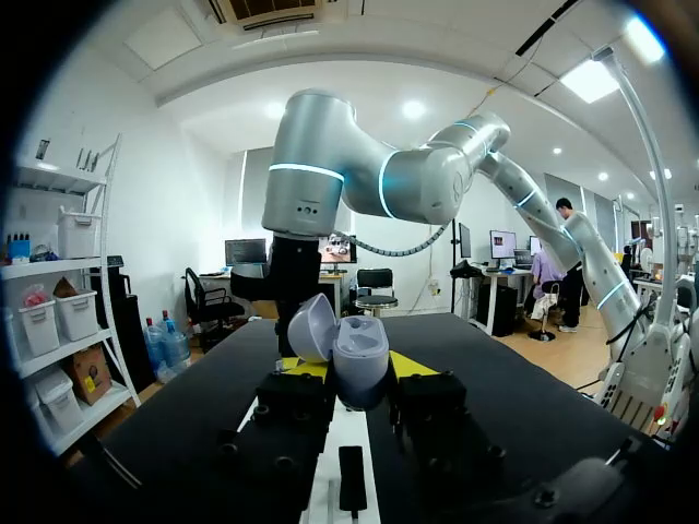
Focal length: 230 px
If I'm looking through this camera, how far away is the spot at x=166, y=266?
1.71 m
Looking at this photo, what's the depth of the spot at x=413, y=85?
1.66 m
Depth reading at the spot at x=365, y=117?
2.26 m
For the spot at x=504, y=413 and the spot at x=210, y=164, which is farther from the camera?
The spot at x=210, y=164
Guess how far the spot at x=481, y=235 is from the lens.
2.80 m
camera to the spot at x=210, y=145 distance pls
2.27 m
